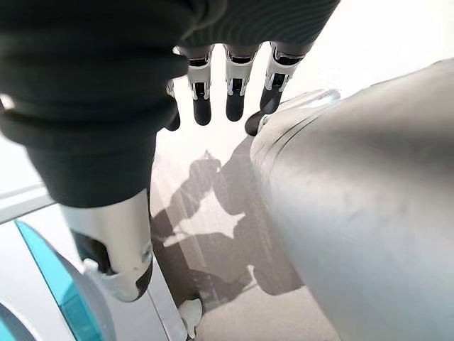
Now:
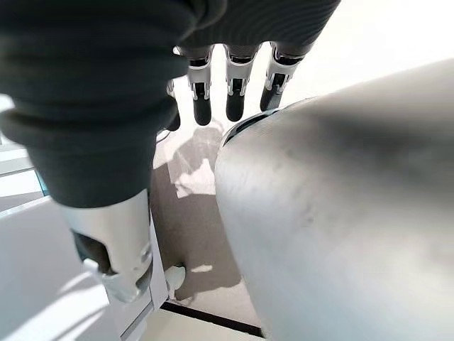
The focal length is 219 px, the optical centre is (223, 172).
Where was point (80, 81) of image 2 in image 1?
on the gripper
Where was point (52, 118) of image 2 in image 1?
on the gripper
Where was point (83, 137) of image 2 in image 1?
on the gripper
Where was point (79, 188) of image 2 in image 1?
on the gripper
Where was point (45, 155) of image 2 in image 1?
on the gripper
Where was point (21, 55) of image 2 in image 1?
on the gripper
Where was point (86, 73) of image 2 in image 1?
on the gripper
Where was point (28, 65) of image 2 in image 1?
on the gripper
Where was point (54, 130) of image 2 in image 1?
on the gripper
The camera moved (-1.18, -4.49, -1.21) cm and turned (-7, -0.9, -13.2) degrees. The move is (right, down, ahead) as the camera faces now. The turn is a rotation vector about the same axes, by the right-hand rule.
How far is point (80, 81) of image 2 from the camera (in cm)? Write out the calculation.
Same point in image 1: it moves with the camera, so can't triangulate
Depth: about 4.1 cm
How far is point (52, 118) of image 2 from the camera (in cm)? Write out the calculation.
Same point in image 1: it moves with the camera, so can't triangulate
Depth: about 4.4 cm
